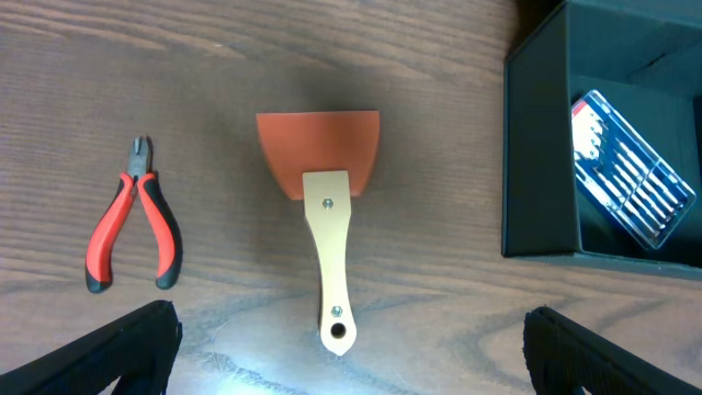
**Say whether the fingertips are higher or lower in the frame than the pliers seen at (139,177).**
The fingertips are lower in the frame.

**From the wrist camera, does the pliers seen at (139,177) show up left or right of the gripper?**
Left, no doubt.

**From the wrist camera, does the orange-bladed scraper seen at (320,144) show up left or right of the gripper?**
Left, no doubt.

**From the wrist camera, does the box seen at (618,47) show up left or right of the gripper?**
Right, no doubt.

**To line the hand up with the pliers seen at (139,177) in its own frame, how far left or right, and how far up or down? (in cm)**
It's 15.0cm left and 2.4cm down in the gripper's frame.

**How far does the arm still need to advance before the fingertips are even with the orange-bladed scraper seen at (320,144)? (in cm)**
Around 19.3cm to go.

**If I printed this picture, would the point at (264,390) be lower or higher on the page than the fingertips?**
The point at (264,390) is lower in the picture.

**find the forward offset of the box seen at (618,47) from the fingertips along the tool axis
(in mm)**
244mm along the approach axis.

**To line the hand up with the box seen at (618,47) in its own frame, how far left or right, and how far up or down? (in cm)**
To line the gripper up with the box seen at (618,47) in its own frame, it should move 21.7cm right and 5.6cm up.

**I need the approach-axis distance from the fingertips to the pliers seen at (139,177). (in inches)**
6.3in in the pointing direction.

